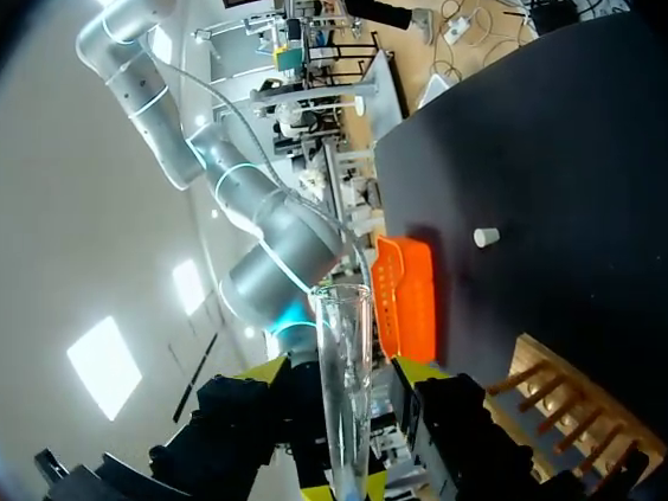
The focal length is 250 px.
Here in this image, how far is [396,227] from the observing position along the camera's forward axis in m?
0.605

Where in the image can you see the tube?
(342, 396)

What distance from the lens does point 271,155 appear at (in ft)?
16.422

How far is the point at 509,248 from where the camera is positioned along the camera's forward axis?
0.773ft

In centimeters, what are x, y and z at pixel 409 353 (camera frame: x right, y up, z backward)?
(15.0, -20.5, -45.7)

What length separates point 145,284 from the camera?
1924 mm

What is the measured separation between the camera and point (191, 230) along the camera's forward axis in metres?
3.258

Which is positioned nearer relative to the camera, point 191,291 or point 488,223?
point 488,223

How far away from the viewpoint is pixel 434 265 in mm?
443

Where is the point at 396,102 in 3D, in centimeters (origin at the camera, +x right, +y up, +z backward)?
(49.2, 120.4, -173.8)

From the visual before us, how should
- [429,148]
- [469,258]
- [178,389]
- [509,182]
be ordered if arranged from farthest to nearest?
[178,389] > [429,148] > [469,258] > [509,182]

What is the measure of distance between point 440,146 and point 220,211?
15.847 ft

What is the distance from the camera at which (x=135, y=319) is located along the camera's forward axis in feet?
5.399

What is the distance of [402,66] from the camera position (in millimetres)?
1588

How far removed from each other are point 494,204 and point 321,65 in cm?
507.8

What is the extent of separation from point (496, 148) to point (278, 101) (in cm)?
224.0

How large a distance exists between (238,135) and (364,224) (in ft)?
11.394

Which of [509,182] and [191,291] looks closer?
[509,182]
